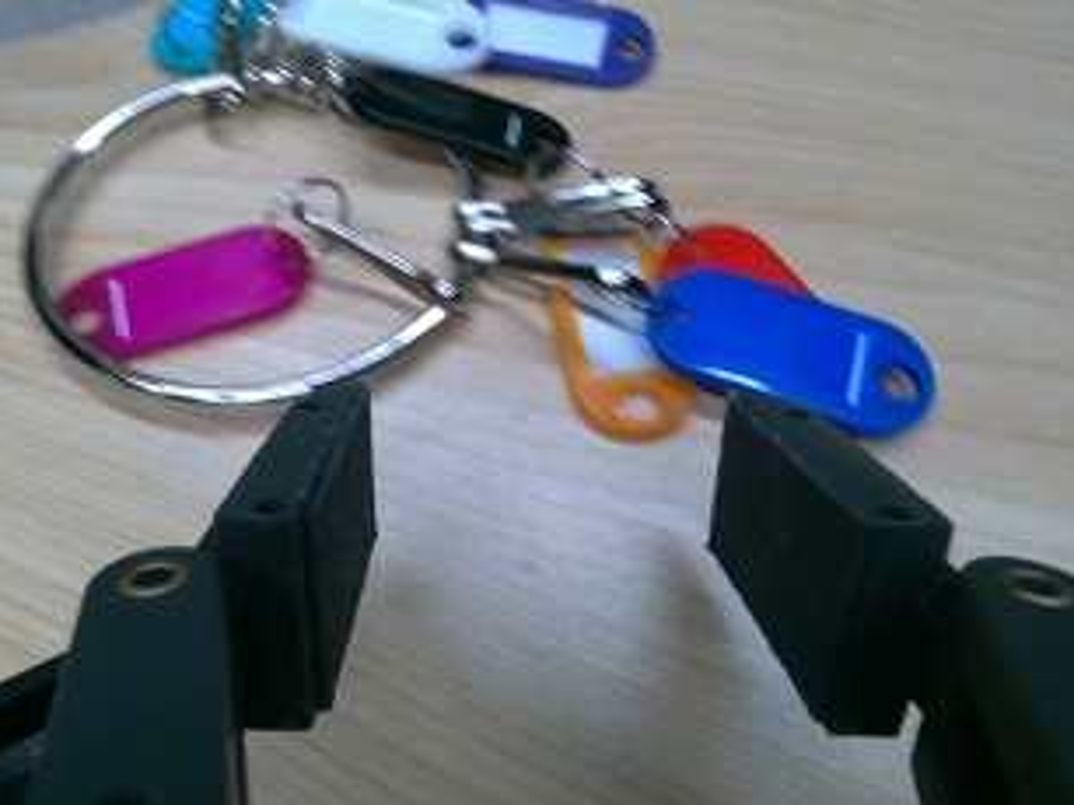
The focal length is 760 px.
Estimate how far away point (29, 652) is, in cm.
11.1
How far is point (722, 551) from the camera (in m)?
0.11
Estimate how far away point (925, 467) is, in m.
0.12
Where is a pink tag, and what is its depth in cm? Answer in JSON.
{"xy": [155, 302], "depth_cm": 13.8}
